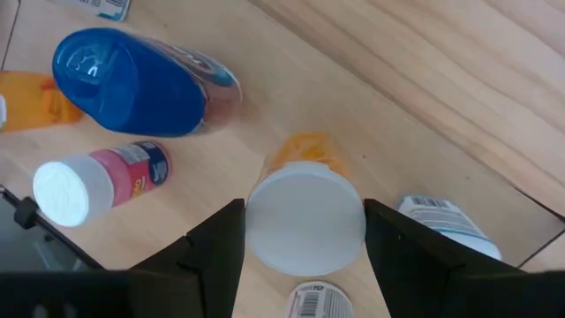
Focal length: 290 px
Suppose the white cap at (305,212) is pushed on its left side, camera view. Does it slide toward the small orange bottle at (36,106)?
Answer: no
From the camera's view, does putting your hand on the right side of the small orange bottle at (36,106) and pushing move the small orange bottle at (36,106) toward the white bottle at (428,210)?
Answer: no
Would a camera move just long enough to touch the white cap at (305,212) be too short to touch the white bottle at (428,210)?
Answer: yes
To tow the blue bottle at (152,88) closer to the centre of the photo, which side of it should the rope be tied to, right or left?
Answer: right
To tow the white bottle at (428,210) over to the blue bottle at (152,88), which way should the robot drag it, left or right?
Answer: left
